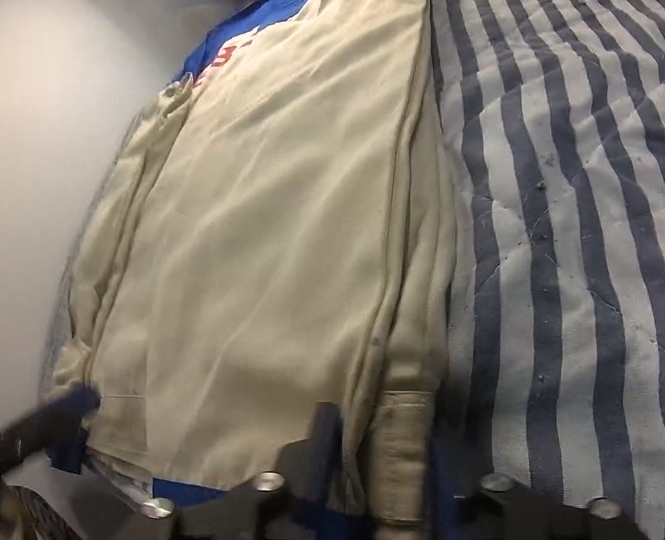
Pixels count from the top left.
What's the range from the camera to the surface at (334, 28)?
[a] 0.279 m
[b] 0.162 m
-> a
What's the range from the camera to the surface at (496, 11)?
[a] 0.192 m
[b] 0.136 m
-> a
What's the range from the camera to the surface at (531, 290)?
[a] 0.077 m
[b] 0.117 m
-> b
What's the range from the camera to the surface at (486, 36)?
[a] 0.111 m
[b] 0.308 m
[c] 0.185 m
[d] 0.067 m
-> c
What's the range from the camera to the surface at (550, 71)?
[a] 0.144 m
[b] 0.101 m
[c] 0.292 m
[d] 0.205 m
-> a
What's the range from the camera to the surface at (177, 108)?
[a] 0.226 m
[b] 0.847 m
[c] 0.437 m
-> c
